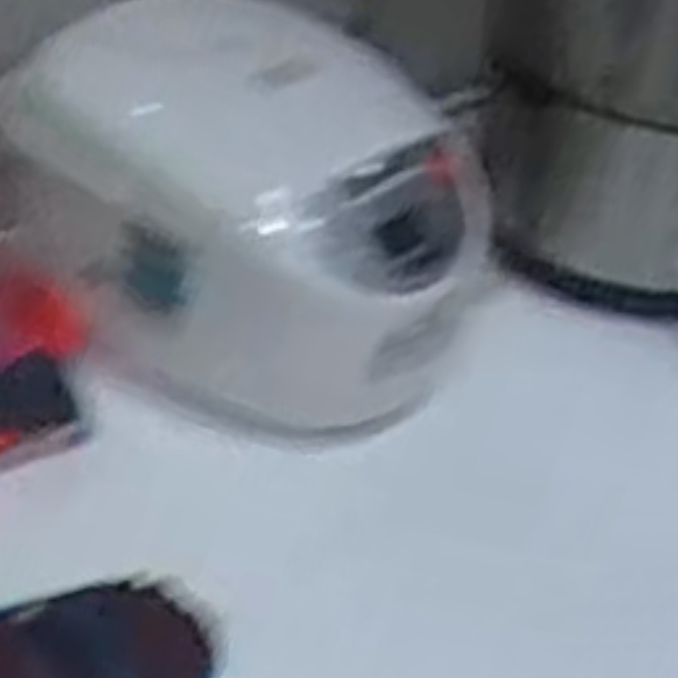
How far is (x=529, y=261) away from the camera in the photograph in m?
1.06

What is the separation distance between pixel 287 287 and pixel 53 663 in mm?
275

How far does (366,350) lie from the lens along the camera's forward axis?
1006mm

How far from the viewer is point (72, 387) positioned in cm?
97.3

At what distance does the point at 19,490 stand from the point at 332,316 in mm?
225

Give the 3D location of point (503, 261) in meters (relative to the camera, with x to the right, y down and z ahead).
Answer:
(0.109, -0.051, 1.047)

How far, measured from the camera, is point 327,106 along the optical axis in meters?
0.97

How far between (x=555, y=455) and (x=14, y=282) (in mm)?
401

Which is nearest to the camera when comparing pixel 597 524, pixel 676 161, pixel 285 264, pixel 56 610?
pixel 56 610

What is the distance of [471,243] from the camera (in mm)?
1022

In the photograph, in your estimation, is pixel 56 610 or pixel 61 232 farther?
pixel 61 232

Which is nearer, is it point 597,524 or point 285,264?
point 285,264

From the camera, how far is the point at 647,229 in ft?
3.51

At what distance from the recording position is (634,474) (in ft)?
3.81

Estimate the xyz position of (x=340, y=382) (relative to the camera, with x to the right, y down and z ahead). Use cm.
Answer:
(0.1, 2.9, 102.6)

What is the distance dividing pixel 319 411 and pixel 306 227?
0.495 ft

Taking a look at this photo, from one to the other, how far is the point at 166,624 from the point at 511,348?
33.8 centimetres

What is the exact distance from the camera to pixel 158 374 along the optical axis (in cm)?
101.4

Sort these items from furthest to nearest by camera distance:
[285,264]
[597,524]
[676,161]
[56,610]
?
1. [597,524]
2. [676,161]
3. [285,264]
4. [56,610]

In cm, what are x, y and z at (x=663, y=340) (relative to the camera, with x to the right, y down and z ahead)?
(23.0, 0.1, 111.1)

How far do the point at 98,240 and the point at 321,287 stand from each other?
0.14 metres

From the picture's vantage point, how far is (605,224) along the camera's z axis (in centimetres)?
106.0
